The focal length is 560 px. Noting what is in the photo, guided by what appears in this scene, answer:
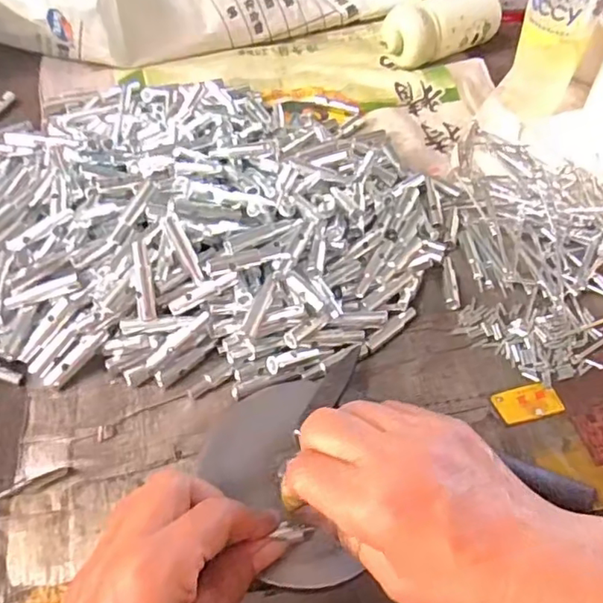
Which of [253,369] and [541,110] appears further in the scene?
[541,110]

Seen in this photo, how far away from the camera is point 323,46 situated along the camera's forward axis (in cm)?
68.6

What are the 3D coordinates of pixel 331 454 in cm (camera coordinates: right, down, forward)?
(1.4, 7.1, 25.7)

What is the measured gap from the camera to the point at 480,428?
0.357 m

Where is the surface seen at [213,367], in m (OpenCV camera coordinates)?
(-0.061, 0.047, 0.398)

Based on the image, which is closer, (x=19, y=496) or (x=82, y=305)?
(x=19, y=496)

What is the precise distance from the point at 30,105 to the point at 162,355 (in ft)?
1.230

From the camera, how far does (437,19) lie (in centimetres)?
62.2

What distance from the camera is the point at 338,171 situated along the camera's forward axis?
18.61 inches

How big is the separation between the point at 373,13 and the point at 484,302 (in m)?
0.466

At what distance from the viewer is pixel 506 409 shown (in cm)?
36.7

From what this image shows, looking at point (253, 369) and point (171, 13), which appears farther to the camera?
point (171, 13)

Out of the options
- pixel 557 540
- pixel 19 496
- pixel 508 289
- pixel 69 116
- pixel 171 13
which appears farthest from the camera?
pixel 171 13

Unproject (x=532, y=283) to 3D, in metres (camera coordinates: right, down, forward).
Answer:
(0.186, -0.014, 0.438)

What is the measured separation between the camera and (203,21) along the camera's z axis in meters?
0.660

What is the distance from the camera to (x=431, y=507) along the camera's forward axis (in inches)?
8.99

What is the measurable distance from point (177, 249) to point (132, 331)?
0.064 meters

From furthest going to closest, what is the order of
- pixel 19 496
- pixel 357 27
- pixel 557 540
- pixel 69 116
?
pixel 357 27
pixel 69 116
pixel 19 496
pixel 557 540

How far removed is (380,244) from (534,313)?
130 mm

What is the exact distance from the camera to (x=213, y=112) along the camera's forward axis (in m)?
0.538

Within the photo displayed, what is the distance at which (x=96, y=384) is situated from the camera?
1.291 feet

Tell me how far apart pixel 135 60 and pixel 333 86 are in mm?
224

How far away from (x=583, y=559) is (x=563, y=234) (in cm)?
30.9
